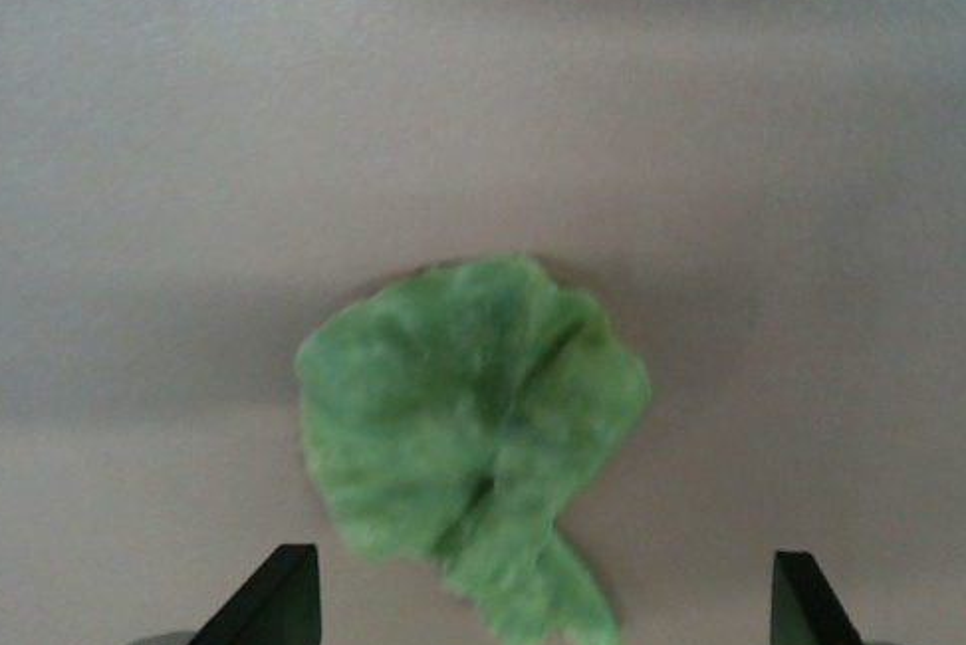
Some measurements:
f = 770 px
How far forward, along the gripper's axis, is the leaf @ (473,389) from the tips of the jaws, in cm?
Roughly 5.0cm
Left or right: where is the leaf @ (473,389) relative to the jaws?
Left
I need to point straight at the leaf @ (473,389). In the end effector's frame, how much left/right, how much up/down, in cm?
2.3cm left, then 3.3cm up
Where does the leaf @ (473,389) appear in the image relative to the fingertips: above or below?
Above
